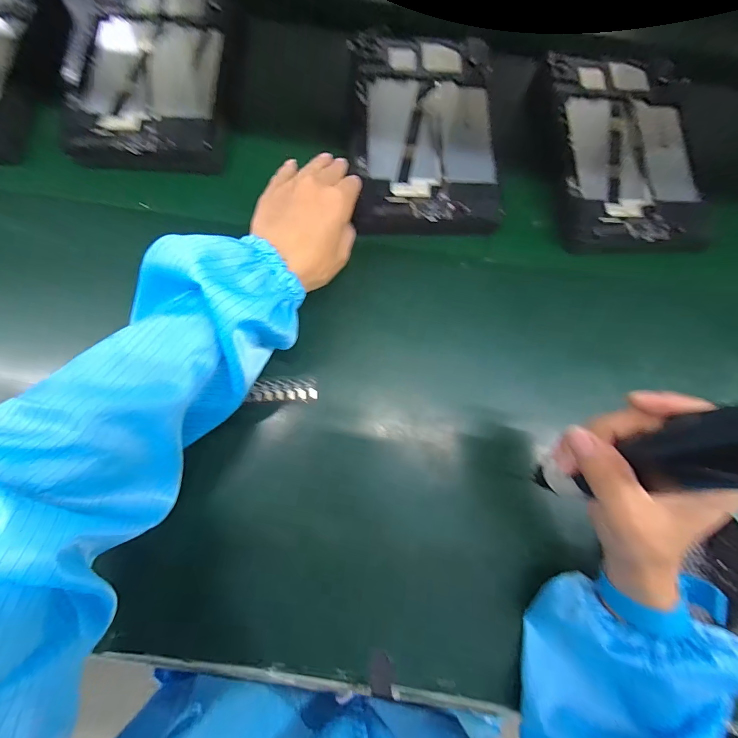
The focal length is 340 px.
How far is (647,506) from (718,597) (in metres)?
0.108

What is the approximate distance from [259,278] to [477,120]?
1.011ft

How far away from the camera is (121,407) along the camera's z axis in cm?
20.0

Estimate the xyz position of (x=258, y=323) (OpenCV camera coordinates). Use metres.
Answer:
(-0.073, -0.030, 0.226)

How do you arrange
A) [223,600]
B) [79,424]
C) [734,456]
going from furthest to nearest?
[223,600] > [79,424] > [734,456]

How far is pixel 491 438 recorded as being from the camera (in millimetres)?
339

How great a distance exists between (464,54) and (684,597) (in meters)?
0.541

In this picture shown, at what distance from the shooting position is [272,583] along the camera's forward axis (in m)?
0.340

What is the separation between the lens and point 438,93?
0.375m

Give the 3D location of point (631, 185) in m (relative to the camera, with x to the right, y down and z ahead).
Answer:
(0.276, -0.193, 0.362)

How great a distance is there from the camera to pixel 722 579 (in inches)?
11.26

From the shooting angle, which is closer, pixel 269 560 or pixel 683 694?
pixel 683 694

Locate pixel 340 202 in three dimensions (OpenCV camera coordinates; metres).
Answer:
(-0.021, -0.125, 0.258)

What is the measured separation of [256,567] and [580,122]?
579 mm

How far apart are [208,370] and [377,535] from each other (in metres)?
0.245

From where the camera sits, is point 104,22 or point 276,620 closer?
point 276,620

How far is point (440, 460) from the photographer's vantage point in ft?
1.182

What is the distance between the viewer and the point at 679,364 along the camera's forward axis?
1.116 ft

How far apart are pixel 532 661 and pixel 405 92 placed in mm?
548

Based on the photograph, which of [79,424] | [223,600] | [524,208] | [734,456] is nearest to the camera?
[734,456]

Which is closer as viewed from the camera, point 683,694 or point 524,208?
point 683,694

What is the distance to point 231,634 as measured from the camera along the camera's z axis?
31.8 centimetres

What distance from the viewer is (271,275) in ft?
0.806
